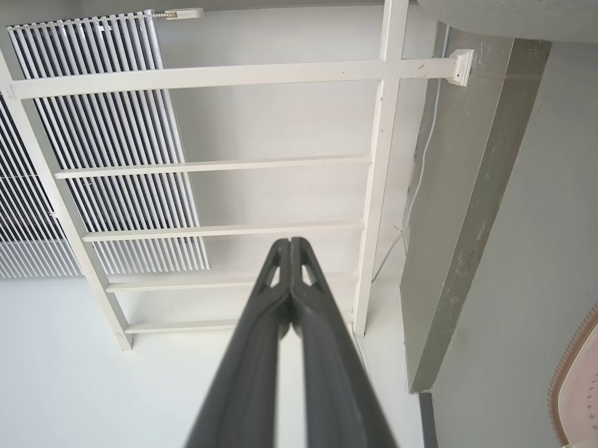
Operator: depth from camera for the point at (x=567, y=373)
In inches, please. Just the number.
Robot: 15.1
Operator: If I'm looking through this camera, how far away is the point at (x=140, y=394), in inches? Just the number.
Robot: 40.2
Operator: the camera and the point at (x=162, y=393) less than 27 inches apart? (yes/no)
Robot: No.
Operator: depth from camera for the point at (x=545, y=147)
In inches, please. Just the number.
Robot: 22.2
